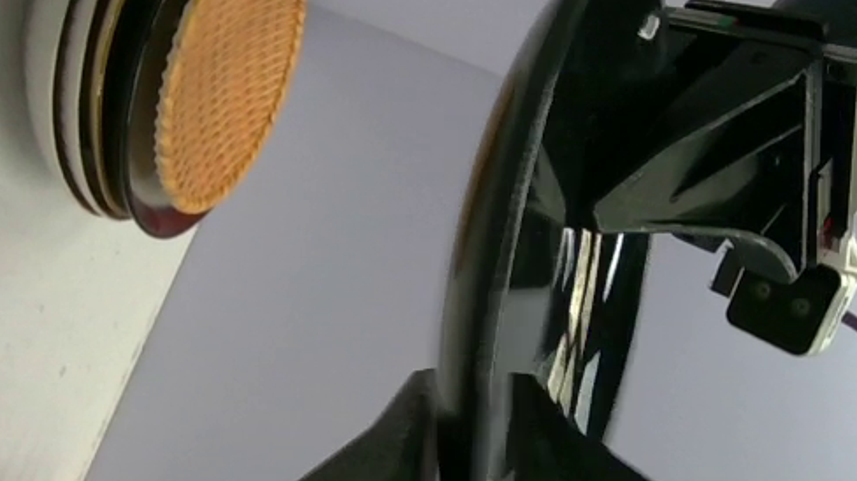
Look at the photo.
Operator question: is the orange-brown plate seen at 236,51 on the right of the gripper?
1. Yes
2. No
2
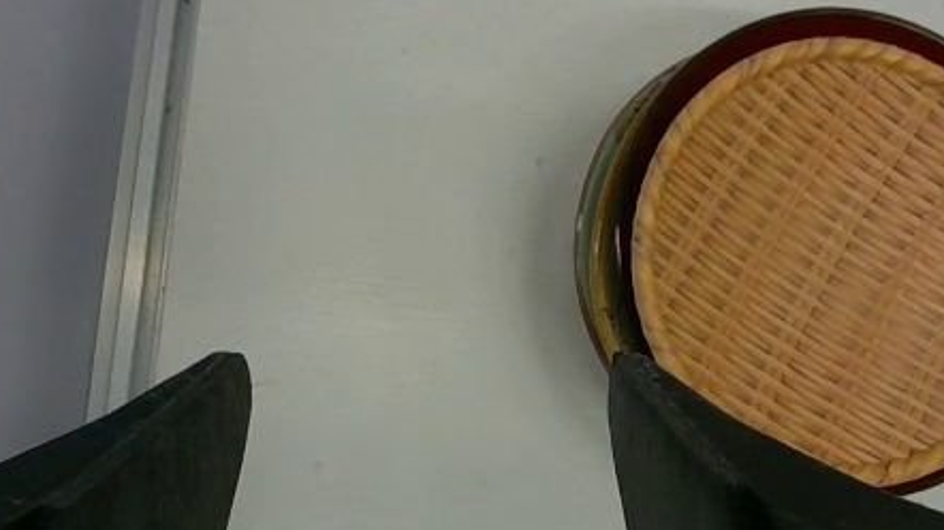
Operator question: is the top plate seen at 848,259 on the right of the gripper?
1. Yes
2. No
1
